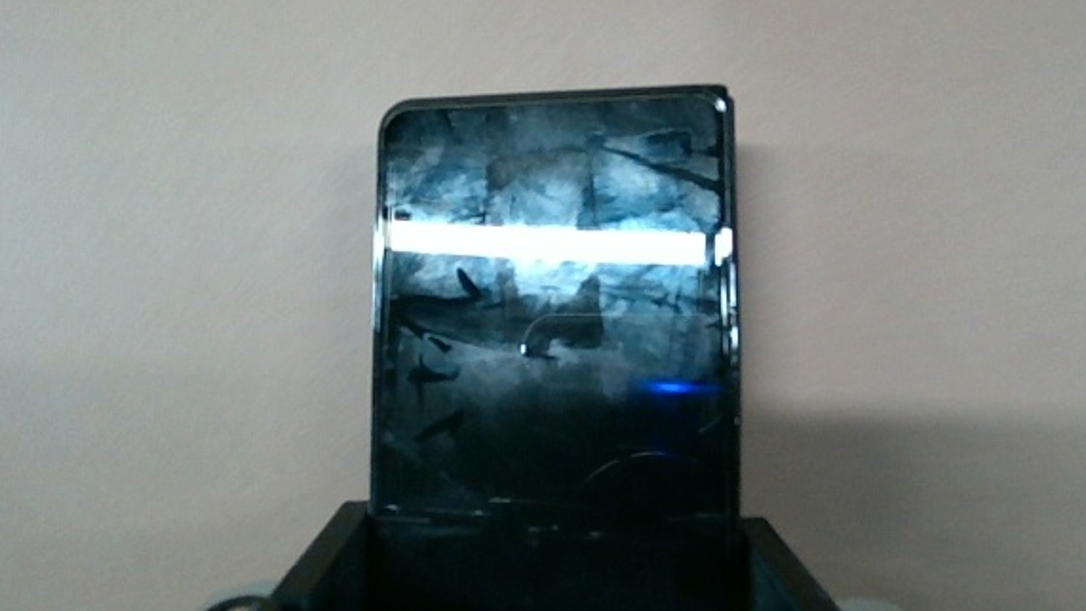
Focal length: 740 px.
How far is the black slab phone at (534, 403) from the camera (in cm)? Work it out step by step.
Physical span: about 7.1 cm
Edges: (373, 403), (738, 403)
Span in pixels = 738 - 373 = 365 px
Depth = focal length * physical span / span in pixels = 740 * 7.1 / 365 = 14.4 cm
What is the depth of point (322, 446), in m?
0.176
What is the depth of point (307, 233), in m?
0.180
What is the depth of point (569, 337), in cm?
14.0
